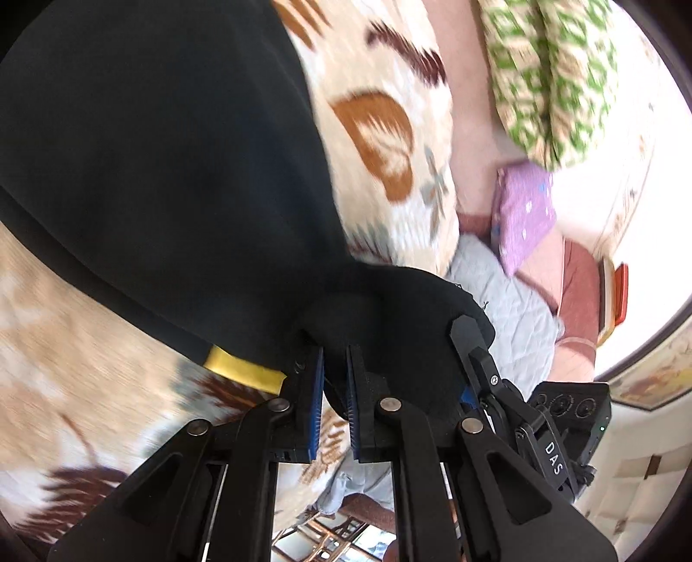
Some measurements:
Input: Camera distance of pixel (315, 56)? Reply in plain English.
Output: Close to 0.128 m.
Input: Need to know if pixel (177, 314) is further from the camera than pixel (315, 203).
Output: No.
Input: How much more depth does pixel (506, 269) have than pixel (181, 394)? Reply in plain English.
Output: Pixel (506, 269) is farther by 0.367 m.
